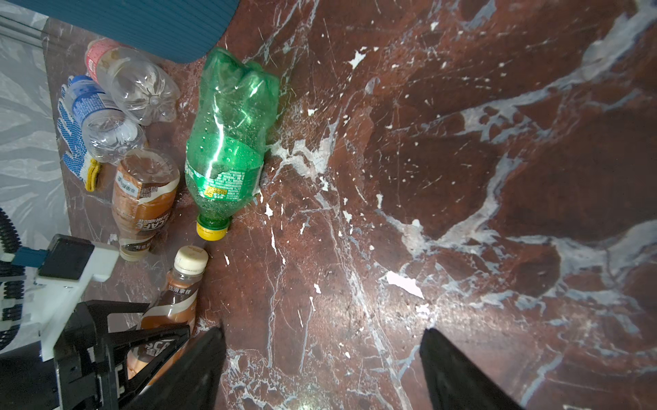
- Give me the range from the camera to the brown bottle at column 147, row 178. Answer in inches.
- 9.6 in
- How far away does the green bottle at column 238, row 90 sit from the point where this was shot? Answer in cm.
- 15.7 cm
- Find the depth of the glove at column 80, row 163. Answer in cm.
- 43.7 cm
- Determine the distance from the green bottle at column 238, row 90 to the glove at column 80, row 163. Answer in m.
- 0.485 m
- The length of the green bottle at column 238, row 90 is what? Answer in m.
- 0.157 m
